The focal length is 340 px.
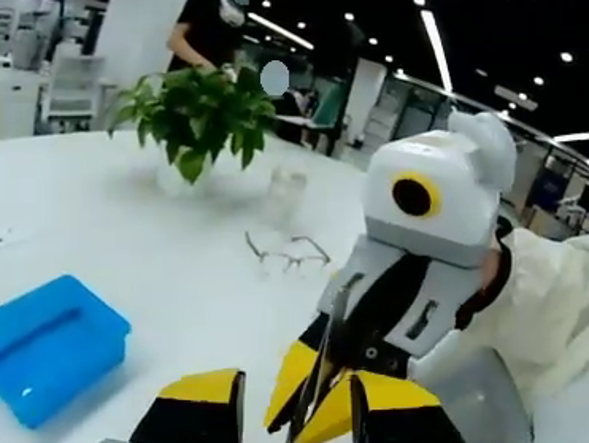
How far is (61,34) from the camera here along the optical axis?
3692 mm

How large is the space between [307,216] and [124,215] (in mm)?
478

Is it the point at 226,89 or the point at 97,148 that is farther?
the point at 97,148

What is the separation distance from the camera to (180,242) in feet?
1.94

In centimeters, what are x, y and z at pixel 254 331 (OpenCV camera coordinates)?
(-5.5, 15.3, 44.8)

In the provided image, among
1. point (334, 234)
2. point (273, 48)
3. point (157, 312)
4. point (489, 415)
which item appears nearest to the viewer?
point (489, 415)

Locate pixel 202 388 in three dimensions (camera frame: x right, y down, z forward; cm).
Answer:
(-2.8, 5.1, 9.0)

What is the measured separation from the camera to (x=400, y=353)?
0.487ft

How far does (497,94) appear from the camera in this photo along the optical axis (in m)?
4.98

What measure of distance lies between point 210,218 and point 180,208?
0.07m

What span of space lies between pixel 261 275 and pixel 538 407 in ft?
1.55

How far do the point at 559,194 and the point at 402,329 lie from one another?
5.95m

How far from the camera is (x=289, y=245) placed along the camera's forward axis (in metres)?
0.72

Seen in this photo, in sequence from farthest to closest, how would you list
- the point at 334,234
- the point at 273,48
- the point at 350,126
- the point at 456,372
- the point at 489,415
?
the point at 350,126 > the point at 273,48 > the point at 334,234 > the point at 456,372 > the point at 489,415

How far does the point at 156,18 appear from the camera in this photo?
2693 mm

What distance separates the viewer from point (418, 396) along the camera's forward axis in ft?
0.28

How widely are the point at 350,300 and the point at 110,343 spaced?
260mm

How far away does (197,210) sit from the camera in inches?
28.75

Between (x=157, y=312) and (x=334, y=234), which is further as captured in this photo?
(x=334, y=234)

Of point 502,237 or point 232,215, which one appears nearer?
point 502,237

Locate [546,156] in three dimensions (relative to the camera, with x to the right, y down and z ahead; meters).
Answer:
(4.310, -1.070, 4.450)

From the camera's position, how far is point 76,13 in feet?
12.13

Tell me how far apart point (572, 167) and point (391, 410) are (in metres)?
6.36
